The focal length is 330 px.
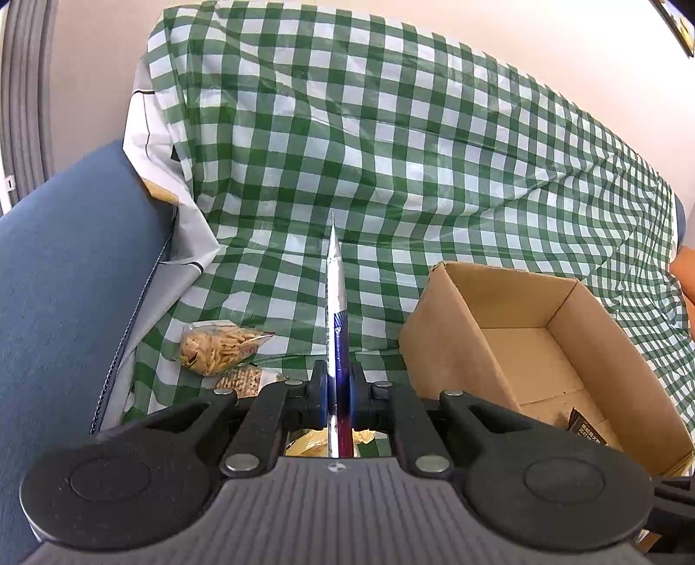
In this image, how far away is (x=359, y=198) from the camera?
51.5cm

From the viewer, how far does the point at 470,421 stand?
0.075m

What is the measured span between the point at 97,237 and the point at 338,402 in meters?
0.272

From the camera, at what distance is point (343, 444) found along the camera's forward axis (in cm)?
12.3

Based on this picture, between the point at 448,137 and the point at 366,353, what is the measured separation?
413 millimetres

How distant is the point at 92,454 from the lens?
0.164 feet

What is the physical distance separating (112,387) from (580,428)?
20.50 inches

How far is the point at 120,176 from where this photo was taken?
0.300 metres

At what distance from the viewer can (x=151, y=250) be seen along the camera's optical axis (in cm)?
36.2

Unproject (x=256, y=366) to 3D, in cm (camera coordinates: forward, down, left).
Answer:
(33.3, 8.2, 8.9)

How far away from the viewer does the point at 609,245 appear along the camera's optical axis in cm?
58.7

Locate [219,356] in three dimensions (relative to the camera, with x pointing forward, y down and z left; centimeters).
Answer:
(28.6, 6.3, 11.3)

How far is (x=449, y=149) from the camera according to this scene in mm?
530

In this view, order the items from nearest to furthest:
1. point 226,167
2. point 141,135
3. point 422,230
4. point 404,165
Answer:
1. point 141,135
2. point 226,167
3. point 404,165
4. point 422,230

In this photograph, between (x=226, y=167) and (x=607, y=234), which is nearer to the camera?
(x=226, y=167)

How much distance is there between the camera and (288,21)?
0.391 m

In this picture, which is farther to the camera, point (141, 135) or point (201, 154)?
point (201, 154)

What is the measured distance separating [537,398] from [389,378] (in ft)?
0.657

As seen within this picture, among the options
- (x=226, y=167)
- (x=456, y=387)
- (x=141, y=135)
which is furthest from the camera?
(x=226, y=167)

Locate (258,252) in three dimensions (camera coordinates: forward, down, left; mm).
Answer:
(480, -58, 122)

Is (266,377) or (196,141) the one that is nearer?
(266,377)

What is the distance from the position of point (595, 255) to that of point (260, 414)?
2.611 ft

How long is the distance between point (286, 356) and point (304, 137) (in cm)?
31.3
